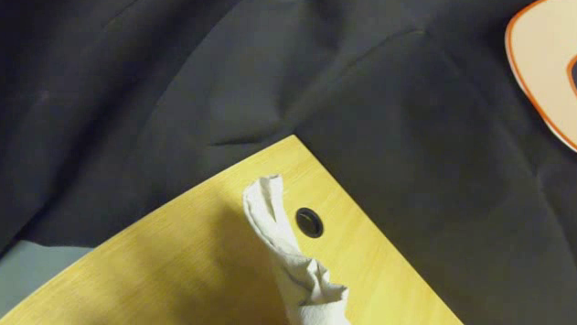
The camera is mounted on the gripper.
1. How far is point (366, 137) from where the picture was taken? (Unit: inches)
Around 19.3 inches.
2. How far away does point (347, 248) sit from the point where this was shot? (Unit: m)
I'd estimate 0.476 meters.
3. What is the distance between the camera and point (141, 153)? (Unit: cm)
Point (141, 153) sits about 48.8 centimeters away.
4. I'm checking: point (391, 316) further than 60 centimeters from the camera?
No
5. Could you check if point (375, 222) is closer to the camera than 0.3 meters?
No
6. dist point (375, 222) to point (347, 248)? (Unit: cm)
About 10.9 centimeters.
